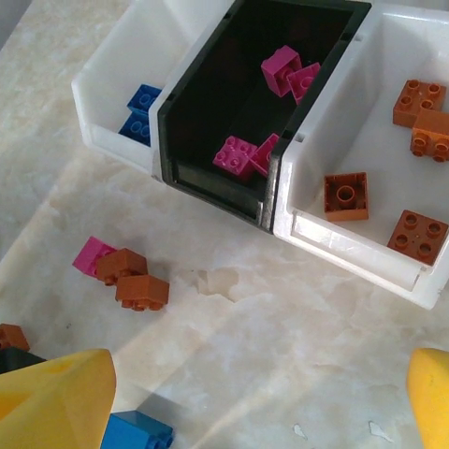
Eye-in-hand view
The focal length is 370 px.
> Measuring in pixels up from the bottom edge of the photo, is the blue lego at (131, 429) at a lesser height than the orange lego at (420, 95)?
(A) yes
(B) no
(A) yes
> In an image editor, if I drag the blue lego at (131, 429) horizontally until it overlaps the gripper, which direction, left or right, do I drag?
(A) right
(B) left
(A) right
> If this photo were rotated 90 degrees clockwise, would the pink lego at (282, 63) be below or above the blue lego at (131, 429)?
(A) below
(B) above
(A) below
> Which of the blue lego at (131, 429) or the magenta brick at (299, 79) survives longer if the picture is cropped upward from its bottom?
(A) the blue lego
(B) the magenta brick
(B) the magenta brick
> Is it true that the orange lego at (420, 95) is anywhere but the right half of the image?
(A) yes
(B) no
(B) no
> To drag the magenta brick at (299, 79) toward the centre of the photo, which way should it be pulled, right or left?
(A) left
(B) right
(A) left
